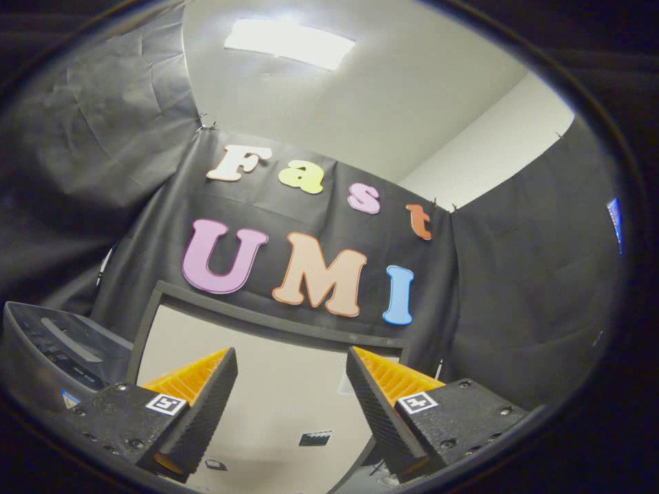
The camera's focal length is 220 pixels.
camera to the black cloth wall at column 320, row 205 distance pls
0.769 m
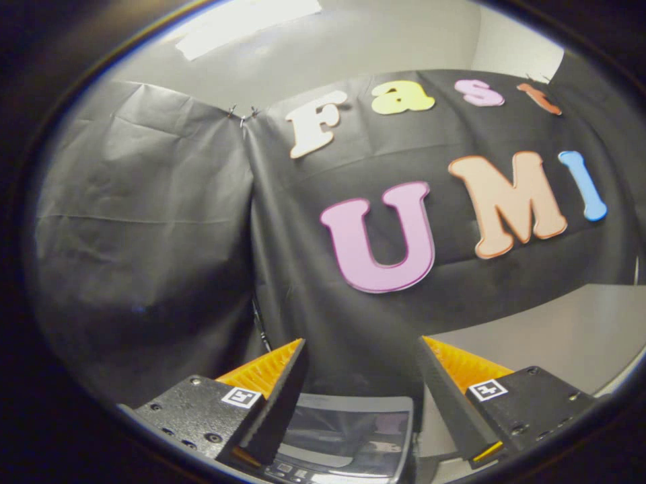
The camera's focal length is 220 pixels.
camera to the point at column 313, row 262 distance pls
0.574 m
